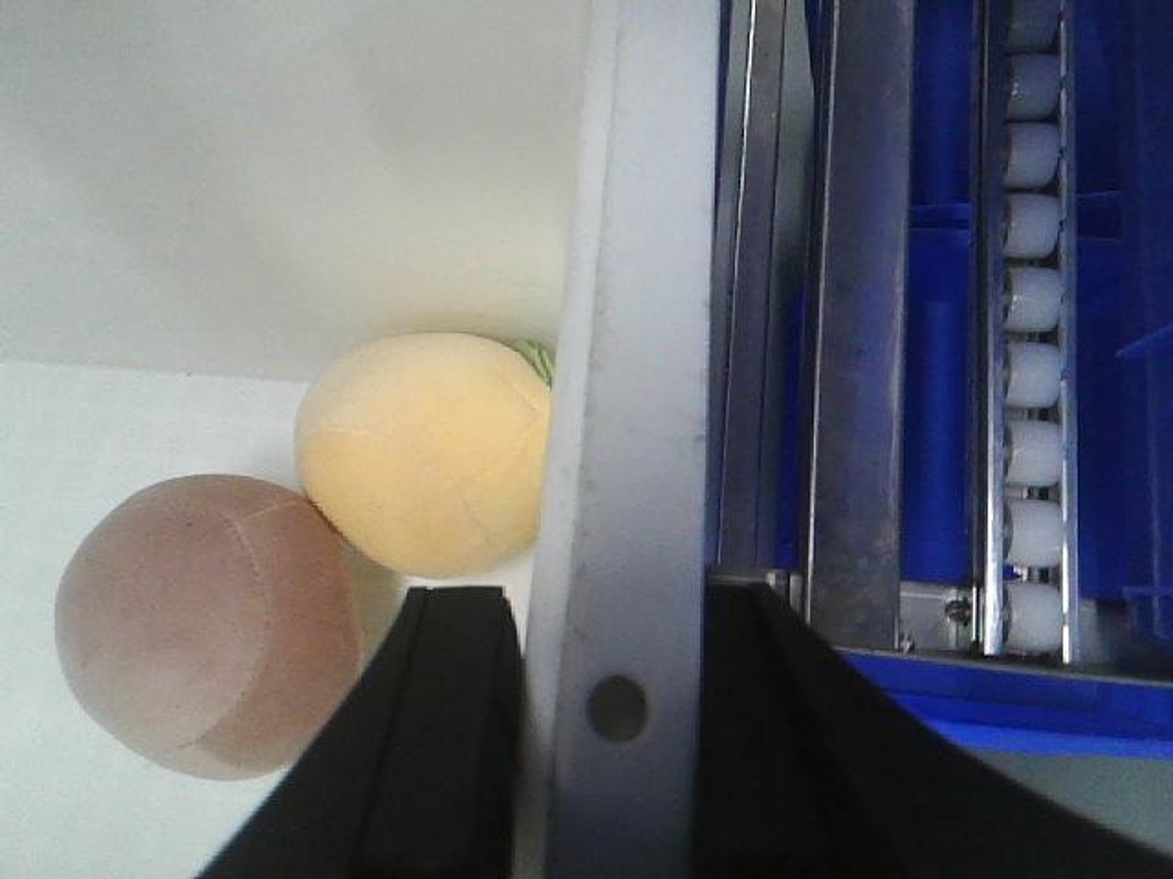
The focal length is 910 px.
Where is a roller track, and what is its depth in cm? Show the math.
Location: (1027, 330)
Edges: (977, 332), (1073, 331)
Size in the image = √((1073 − 977)² + (332 − 331)²) = 96 px
True size ≈ 4.5 cm
Distance = focal length × true size ÷ size in the image = 910 × 4.5 ÷ 96 = 42.7 cm
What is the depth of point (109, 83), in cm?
19.8
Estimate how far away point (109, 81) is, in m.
0.197
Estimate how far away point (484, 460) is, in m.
0.263
